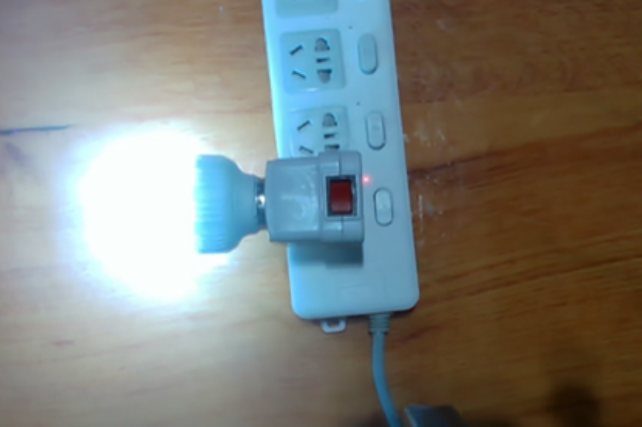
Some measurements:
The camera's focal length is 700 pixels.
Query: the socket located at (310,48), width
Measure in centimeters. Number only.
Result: 3.2
